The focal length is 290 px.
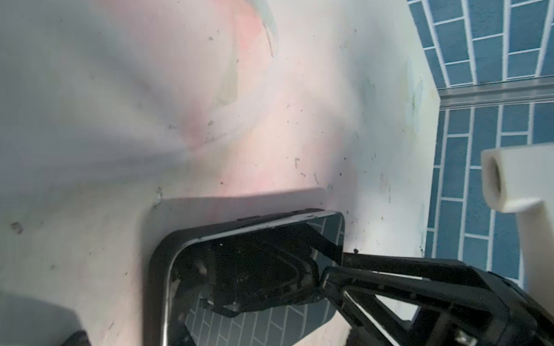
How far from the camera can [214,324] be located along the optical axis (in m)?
0.128

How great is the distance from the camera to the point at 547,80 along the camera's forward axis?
2.052 feet

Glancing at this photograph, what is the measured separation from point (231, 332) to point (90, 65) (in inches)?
4.82

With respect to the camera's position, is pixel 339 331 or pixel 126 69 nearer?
pixel 126 69

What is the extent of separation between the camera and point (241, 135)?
150mm

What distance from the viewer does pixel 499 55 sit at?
1.887ft

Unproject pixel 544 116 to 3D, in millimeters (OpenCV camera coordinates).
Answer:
(466, -96, 641)

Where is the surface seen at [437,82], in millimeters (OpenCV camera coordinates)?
(313, -171, 674)

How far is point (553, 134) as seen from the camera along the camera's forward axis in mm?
630

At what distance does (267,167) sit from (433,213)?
2.026 ft

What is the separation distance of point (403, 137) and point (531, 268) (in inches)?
10.73

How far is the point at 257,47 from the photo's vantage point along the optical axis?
0.158 meters

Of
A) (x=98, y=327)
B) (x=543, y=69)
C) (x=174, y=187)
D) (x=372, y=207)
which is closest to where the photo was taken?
(x=98, y=327)

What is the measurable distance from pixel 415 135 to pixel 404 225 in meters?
0.128

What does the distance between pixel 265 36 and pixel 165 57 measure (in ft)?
0.235

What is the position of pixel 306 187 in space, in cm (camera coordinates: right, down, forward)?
(1.8, 1.0, 21.1)

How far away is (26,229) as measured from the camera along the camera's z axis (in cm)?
7.0

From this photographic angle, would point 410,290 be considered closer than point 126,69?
No

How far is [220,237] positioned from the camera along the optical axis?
126 millimetres

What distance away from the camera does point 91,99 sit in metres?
0.085

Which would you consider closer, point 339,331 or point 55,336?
point 55,336

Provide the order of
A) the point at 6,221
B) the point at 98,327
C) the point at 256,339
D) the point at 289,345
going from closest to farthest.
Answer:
the point at 6,221, the point at 98,327, the point at 256,339, the point at 289,345
